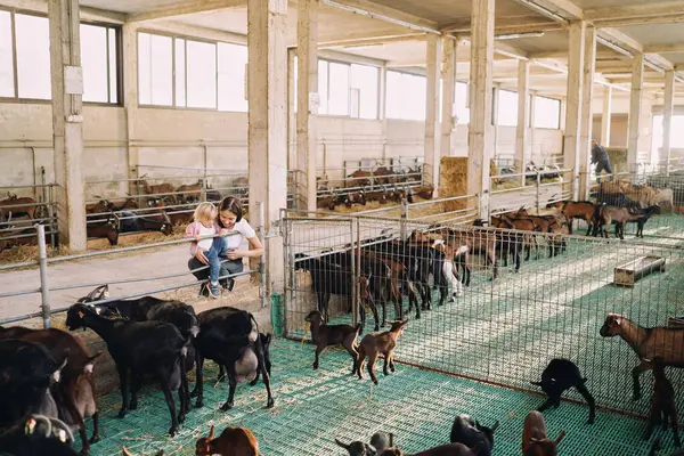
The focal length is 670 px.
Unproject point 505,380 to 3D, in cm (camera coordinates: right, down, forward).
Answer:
(156, 145, 635)

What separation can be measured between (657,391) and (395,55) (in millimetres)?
21244

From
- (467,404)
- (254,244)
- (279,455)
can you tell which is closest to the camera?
(279,455)

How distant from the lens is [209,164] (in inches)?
750

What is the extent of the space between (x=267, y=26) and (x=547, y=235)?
3.89 metres

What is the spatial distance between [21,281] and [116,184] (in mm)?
8470

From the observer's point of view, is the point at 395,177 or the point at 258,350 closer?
the point at 258,350

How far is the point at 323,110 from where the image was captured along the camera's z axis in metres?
23.7

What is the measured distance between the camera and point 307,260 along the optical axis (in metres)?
8.23

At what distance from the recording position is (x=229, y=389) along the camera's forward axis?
5.75m

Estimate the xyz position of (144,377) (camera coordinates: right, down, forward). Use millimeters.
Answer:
(-1802, 1366, 6070)

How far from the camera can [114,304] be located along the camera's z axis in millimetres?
6223

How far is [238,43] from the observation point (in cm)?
1984

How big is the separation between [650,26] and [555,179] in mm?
7917

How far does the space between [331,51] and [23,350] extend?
20270 millimetres

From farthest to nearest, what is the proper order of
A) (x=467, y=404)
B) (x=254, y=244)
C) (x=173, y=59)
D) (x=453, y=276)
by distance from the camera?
(x=173, y=59)
(x=453, y=276)
(x=254, y=244)
(x=467, y=404)

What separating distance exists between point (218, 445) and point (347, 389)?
1.93m

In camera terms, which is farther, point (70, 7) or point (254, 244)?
point (70, 7)

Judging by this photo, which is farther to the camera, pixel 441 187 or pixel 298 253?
pixel 441 187

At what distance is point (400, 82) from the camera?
28250 millimetres

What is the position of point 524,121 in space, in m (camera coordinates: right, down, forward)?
(6.82, -3.97, 24.84)

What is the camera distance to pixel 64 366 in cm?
475

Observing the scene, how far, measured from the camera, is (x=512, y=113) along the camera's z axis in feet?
129
